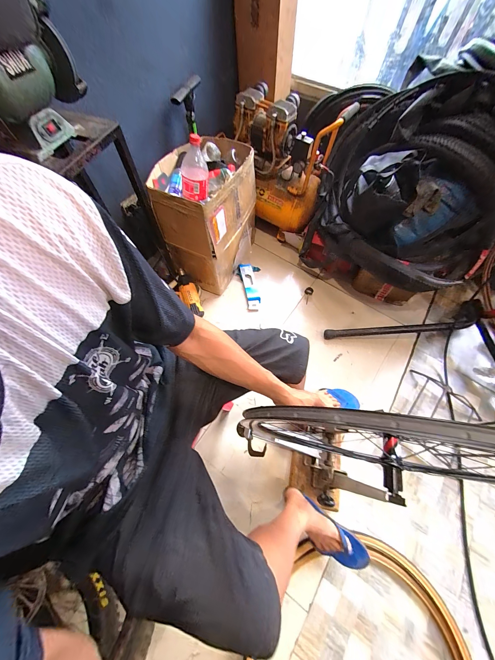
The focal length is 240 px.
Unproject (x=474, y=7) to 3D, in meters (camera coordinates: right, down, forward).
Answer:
(0.930, -1.319, 0.920)

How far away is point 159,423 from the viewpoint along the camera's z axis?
1.525 feet

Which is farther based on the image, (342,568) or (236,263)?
(236,263)

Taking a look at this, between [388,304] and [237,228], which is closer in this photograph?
[237,228]

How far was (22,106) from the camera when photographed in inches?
19.35

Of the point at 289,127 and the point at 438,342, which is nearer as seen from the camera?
the point at 289,127

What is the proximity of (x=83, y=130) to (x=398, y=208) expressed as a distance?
102.6 centimetres

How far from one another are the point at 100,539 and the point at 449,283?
138.2 centimetres

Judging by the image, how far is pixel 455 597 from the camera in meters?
0.777

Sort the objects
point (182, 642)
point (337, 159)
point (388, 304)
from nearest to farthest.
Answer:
point (182, 642)
point (337, 159)
point (388, 304)

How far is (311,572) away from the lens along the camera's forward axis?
823 mm

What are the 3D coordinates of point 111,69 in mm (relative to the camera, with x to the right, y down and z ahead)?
(-462, -889, 804)

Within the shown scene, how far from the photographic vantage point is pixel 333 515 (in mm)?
841

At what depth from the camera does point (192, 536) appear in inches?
16.82

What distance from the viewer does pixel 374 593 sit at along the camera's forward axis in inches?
30.87

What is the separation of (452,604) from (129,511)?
109.5 cm

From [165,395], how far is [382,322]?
1.070m

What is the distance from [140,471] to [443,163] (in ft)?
4.474

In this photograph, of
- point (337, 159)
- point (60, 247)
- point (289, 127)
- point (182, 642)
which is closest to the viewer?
point (60, 247)

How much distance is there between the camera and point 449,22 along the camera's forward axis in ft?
3.974

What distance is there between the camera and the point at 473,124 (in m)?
0.777

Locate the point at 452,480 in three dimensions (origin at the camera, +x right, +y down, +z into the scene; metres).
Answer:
(0.796, 0.582, 0.914)

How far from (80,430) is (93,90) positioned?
3.729 feet
